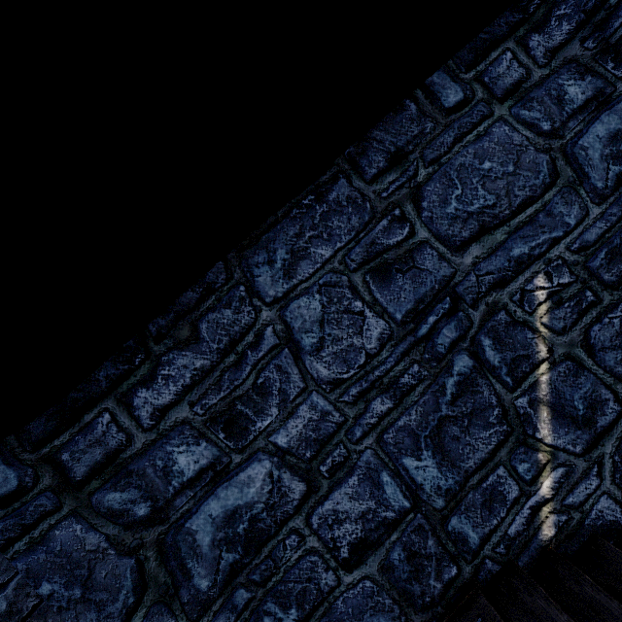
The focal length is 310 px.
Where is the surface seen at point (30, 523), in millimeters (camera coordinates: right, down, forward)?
(-1774, 1344, 1968)

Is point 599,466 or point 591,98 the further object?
point 591,98

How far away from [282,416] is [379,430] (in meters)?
0.79

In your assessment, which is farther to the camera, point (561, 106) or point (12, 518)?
point (561, 106)

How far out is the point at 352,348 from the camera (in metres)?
2.55

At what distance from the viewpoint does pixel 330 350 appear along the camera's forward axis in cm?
254

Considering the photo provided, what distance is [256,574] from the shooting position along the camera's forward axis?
237cm

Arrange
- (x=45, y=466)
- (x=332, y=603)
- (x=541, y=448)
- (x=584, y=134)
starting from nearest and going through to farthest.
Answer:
(x=45, y=466), (x=332, y=603), (x=541, y=448), (x=584, y=134)

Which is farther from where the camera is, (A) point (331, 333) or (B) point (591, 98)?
(B) point (591, 98)

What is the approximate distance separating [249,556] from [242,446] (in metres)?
0.82

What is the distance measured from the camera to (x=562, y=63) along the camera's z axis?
2.88 metres

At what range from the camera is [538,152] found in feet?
9.17

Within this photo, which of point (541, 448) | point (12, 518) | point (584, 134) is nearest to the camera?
point (12, 518)

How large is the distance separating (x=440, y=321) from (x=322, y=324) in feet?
3.29

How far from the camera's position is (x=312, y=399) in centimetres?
250

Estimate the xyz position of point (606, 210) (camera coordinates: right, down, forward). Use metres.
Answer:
(2.66, -0.90, 2.79)

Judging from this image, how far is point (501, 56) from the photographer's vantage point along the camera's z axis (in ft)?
9.33

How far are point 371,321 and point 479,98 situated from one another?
2.25 metres

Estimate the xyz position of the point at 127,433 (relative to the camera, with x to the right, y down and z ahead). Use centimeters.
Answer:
(-141, 95, 239)

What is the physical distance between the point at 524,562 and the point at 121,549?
10.2 feet

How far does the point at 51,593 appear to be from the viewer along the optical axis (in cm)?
180

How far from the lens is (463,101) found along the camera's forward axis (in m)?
2.79

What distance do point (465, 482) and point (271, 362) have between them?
1.85 m
